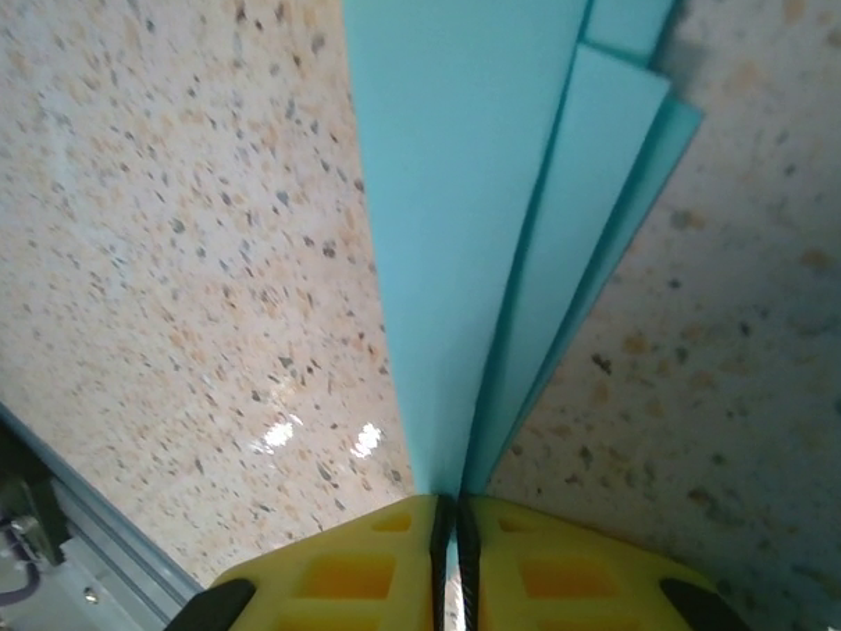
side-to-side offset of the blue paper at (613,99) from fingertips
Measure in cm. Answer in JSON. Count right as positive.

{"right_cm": 1.5}

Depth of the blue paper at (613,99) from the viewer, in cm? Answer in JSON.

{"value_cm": 5.4}

